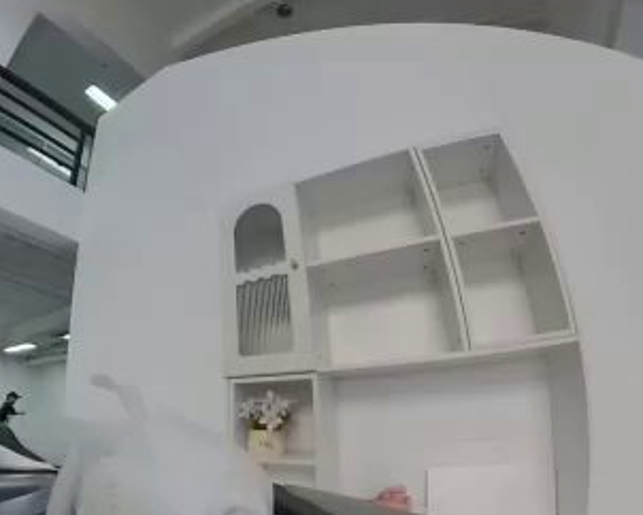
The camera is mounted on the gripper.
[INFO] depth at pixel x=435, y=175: 4 ft
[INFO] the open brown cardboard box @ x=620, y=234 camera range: No open brown cardboard box visible
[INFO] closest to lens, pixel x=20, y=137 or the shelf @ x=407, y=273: The shelf @ x=407, y=273
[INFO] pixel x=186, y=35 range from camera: 10 ft
